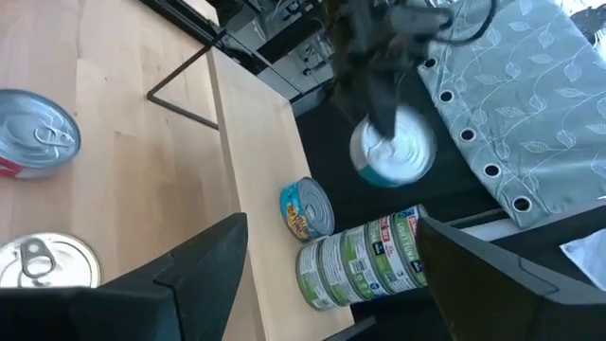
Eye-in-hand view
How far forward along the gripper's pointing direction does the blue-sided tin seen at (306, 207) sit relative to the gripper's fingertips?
I'd say 25 centimeters.
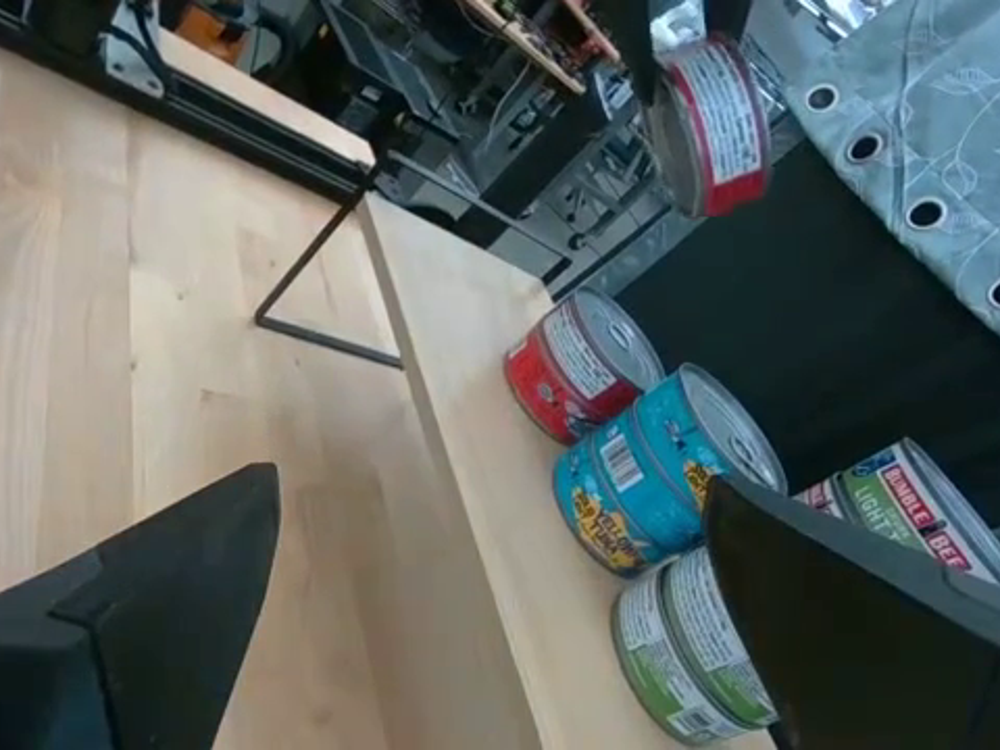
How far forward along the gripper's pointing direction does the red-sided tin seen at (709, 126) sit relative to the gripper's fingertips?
I'd say 23 centimeters.
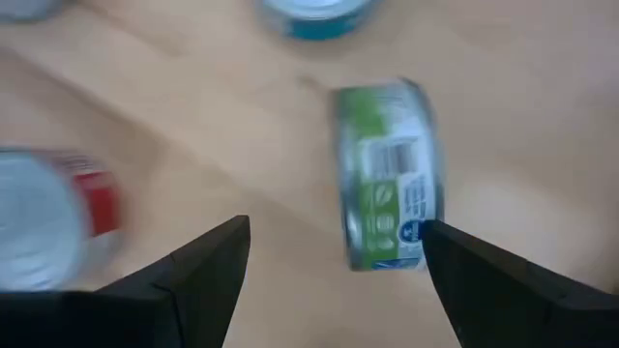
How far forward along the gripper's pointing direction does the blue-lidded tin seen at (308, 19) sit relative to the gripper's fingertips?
I'd say 8 centimeters.
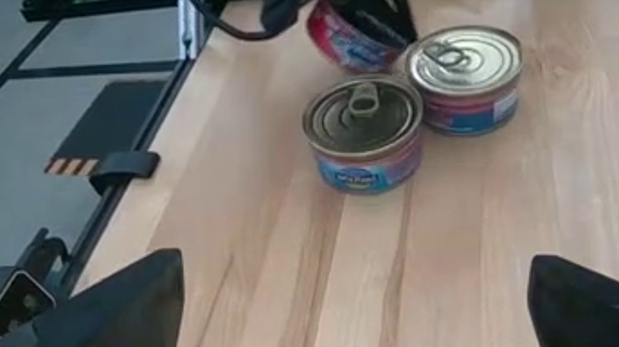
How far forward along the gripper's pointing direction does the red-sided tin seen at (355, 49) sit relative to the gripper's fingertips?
I'd say 38 centimeters.
